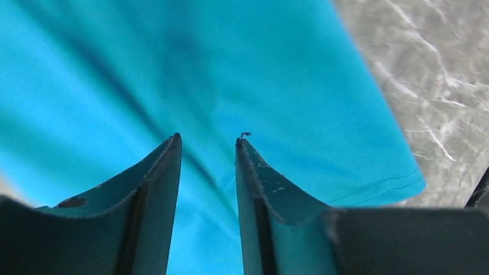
Looking at the gripper, is the teal cloth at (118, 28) off to its left or its right?
A) left B) right
A

Given the gripper's current pointing direction, how far ahead of the fingertips is the teal cloth?
A) 5.7 centimeters B) 11.9 centimeters C) 2.8 centimeters D) 1.3 centimeters
A

